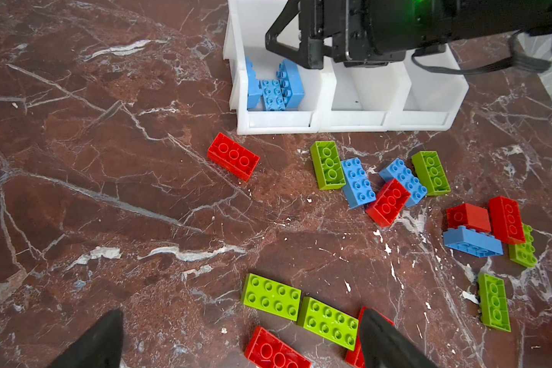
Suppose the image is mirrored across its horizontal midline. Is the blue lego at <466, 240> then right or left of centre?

right

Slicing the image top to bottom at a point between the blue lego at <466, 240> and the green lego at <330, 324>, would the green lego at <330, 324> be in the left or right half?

left

